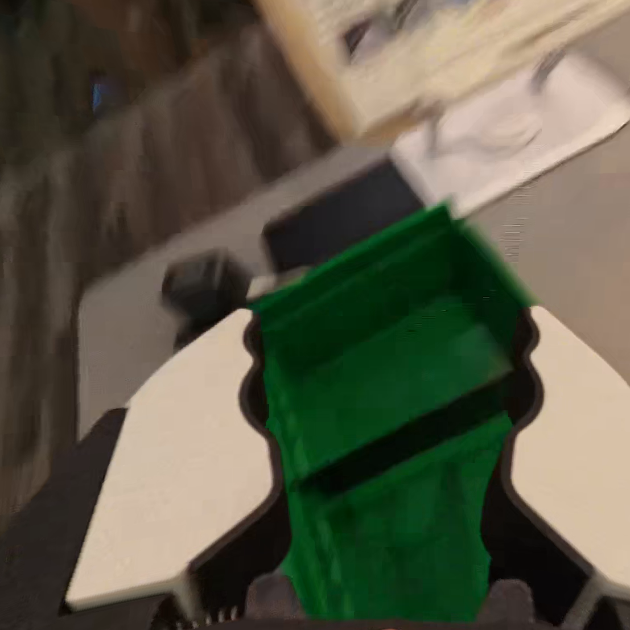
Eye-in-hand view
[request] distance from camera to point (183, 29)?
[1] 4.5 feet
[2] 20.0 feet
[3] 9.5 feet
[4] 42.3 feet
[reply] [3] 9.5 feet
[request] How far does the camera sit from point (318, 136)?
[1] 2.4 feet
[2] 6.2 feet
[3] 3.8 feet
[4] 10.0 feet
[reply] [2] 6.2 feet
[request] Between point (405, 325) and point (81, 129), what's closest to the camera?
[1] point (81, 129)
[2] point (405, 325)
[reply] [2] point (405, 325)
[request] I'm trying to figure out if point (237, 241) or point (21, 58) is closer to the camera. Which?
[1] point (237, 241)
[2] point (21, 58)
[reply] [1] point (237, 241)
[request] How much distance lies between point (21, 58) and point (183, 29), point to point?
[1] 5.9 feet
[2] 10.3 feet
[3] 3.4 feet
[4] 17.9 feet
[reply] [1] 5.9 feet
